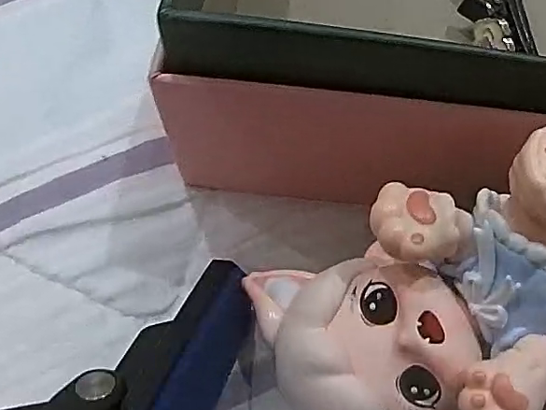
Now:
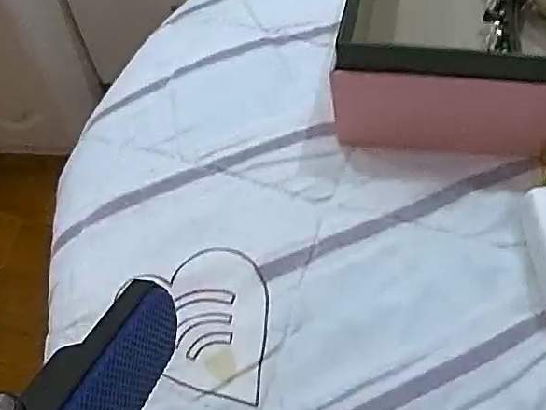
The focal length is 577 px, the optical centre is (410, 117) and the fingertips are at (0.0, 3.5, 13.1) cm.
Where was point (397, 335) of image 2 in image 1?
out of view
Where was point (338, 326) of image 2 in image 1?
out of view
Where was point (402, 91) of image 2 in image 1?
[283, 113]
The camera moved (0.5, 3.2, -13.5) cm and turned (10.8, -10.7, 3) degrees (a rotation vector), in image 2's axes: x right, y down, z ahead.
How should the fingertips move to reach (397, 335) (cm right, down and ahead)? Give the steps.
Same point in image 1: out of view, so can't triangulate
Estimated depth ≈ 20.5 cm
Right of the camera ≈ -0.5 cm
Down from the camera ≈ 8.1 cm
From the fingertips = (right, down, depth) − fingertips = (-0.5, 8.1, 20.5) − (0.0, 3.5, 13.1) = (-0.5, 4.6, 7.4) cm
Would the fingertips close on that exact spot? no
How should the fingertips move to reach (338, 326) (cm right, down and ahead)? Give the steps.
Same point in image 1: out of view, so can't triangulate
Estimated depth ≈ 20.6 cm
Right of the camera ≈ -2.7 cm
Down from the camera ≈ 7.8 cm
From the fingertips = (right, down, depth) − fingertips = (-2.7, 7.8, 20.6) − (0.0, 3.5, 13.1) = (-2.7, 4.3, 7.5) cm
Would the fingertips close on that exact spot? no
